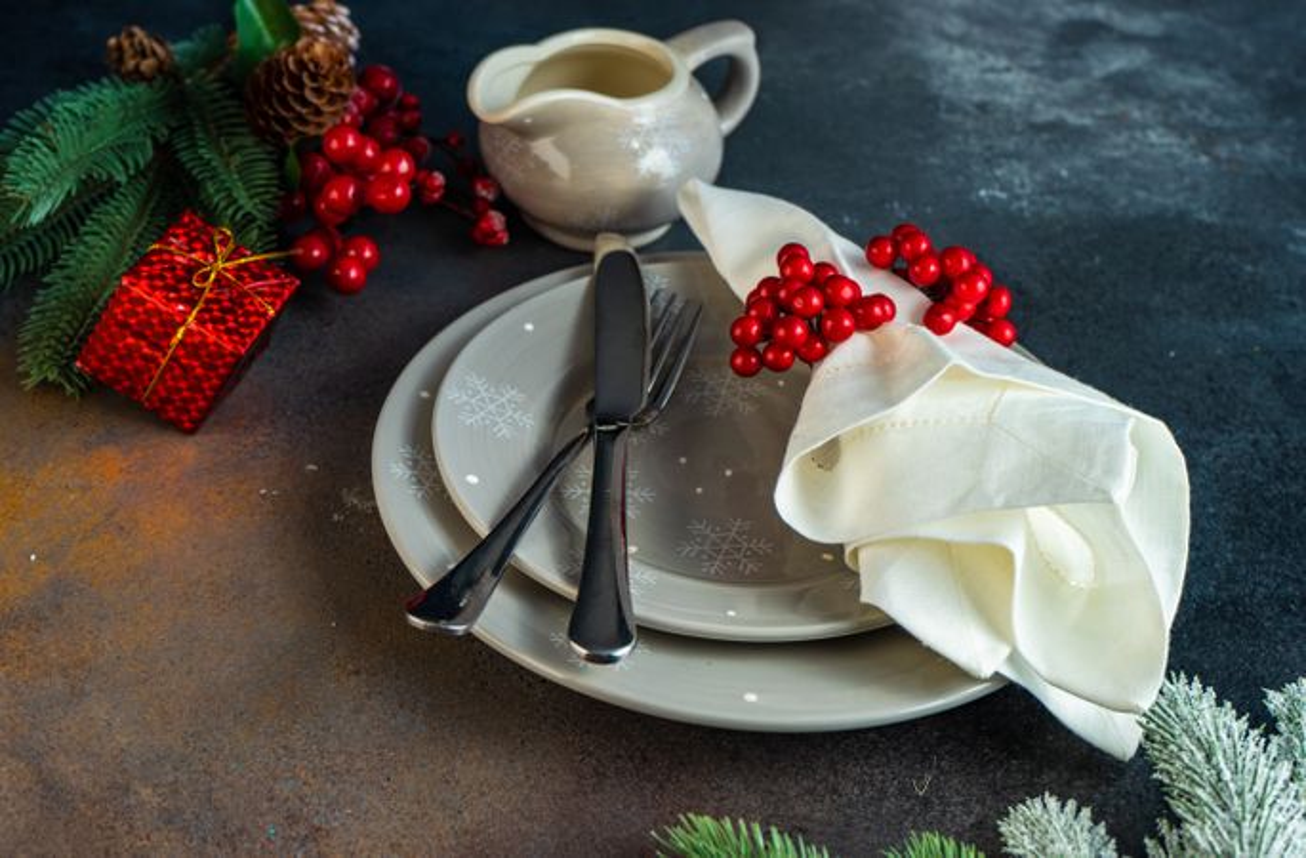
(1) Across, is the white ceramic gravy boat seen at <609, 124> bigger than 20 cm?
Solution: no
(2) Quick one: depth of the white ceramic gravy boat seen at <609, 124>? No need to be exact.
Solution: Roughly 93 cm from the viewpoint.
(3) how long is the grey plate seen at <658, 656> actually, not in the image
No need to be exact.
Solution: Looks like 23 cm.
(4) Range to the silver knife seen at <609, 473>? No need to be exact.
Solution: About 79 cm from the camera.
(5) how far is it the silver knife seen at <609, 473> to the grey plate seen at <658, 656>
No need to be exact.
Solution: Best guess: 9 cm.
